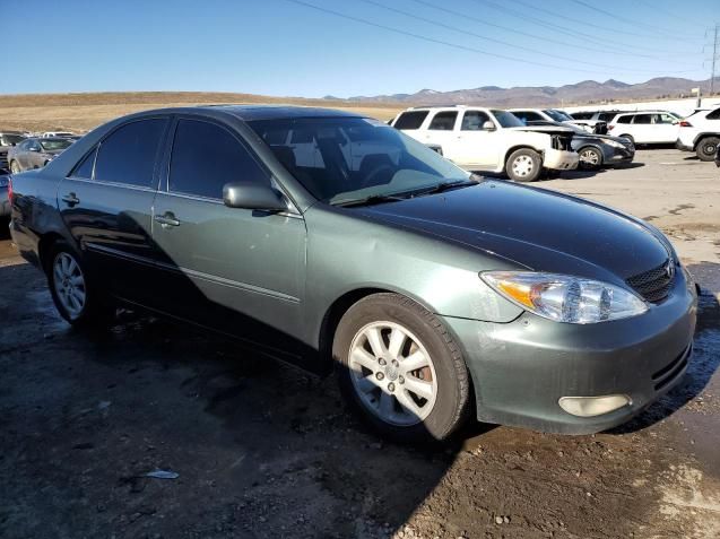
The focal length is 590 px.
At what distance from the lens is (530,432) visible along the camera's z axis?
2998 millimetres

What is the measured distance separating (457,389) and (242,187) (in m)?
1.45

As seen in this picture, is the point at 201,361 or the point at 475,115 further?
the point at 475,115

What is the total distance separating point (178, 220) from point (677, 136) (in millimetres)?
20335

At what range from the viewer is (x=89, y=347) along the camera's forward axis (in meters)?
4.31

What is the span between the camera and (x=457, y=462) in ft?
8.98

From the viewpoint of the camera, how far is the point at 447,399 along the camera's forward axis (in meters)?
2.64

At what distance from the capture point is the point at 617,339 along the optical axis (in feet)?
7.86

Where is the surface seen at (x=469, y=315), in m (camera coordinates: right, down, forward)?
(0.46, 0.19, 2.48)

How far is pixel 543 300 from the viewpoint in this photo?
2.42 m

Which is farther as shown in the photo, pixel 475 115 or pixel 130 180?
pixel 475 115

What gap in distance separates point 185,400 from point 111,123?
222 centimetres

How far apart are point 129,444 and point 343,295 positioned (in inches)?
52.2

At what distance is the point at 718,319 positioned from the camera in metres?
4.39

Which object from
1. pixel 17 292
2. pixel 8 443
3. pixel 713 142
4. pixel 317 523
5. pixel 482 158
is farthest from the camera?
pixel 713 142

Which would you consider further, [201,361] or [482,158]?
[482,158]

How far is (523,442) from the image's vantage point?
9.54 feet

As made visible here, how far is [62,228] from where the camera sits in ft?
14.6

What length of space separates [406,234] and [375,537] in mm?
1282

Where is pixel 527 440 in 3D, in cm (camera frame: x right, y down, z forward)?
(83, 85, 293)

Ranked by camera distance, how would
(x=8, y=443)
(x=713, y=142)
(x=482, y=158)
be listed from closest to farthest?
(x=8, y=443), (x=482, y=158), (x=713, y=142)

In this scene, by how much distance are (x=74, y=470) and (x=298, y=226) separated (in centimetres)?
157

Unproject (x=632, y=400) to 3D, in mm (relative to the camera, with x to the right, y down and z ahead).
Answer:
(1149, 553, 2493)
